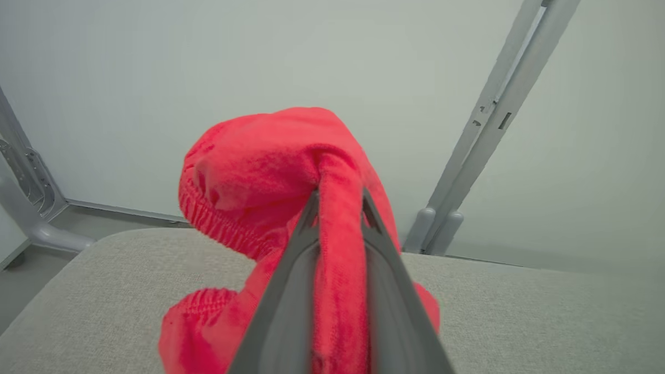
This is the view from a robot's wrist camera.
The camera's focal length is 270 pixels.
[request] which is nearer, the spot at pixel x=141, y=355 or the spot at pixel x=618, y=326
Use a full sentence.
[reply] In the depth comparison of the spot at pixel x=141, y=355 and the spot at pixel x=618, y=326, the closer one is the spot at pixel x=141, y=355.
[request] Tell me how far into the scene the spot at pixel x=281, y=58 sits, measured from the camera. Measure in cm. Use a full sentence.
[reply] From the viewpoint of this photo, the spot at pixel x=281, y=58 is 47.0 centimeters away.
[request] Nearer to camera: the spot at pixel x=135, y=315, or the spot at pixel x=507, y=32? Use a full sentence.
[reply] Out of the spot at pixel x=135, y=315 and the spot at pixel x=507, y=32, closest to the camera is the spot at pixel x=135, y=315.
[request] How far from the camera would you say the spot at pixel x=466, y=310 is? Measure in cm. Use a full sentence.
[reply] The camera depth at the spot at pixel x=466, y=310 is 31.5 centimeters.
